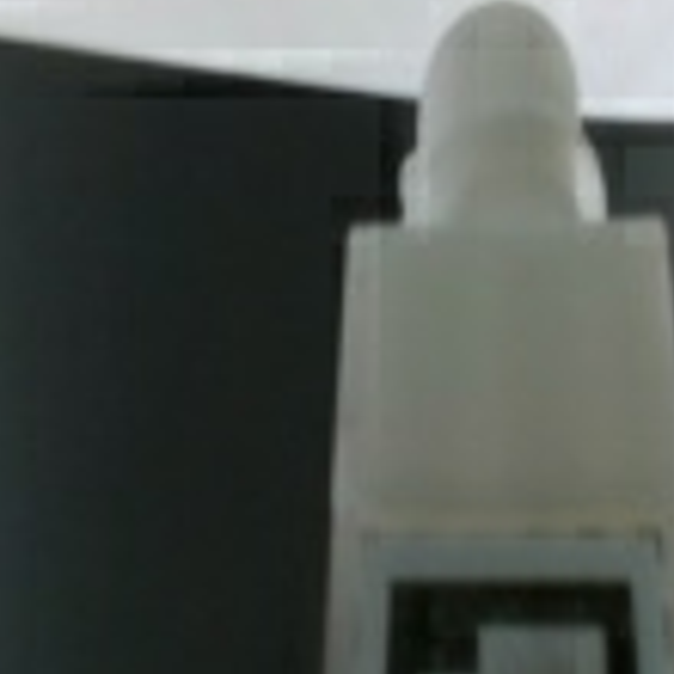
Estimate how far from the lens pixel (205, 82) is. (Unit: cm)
Approx. 23.1 cm.
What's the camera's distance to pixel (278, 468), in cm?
Approx. 32.2 cm.
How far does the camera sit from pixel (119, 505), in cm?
Approx. 34.0 cm.
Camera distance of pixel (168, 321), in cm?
Approx. 28.2 cm.
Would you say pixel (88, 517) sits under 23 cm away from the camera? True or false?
False.
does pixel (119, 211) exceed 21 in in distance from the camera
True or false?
False.
